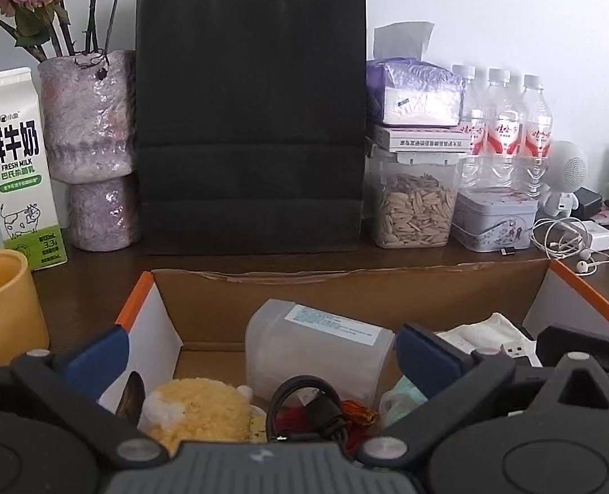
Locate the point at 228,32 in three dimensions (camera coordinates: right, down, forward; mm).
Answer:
(-77, -227, 398)

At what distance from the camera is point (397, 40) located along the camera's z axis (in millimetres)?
448

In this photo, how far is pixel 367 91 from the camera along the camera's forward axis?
1.442ft

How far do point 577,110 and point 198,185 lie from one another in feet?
2.02

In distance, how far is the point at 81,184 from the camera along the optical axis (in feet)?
1.44

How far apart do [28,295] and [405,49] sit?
450mm

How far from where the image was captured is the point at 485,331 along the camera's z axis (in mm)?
223

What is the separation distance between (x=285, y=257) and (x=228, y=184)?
10.5 cm

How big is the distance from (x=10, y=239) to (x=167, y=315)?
0.25m

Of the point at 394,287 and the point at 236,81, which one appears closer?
the point at 394,287

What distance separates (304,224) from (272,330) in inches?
9.80

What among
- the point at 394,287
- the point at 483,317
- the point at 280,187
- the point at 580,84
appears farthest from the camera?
the point at 580,84

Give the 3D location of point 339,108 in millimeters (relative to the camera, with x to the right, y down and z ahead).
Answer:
(39, -147, 431)

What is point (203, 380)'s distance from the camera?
20.5cm

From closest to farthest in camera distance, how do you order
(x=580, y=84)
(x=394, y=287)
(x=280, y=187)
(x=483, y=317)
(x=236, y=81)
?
(x=394, y=287), (x=483, y=317), (x=236, y=81), (x=280, y=187), (x=580, y=84)

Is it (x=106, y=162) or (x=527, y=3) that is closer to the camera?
(x=106, y=162)

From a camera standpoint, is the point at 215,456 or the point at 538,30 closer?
the point at 215,456

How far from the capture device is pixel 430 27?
0.39 metres

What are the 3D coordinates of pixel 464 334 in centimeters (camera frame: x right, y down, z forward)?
(9.2, 5.0, 22.5)

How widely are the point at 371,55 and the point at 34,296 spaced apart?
483 millimetres

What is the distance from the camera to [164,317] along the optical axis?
11.39 inches

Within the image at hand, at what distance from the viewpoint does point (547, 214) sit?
59.5 centimetres

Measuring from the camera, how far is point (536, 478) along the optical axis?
0.160ft
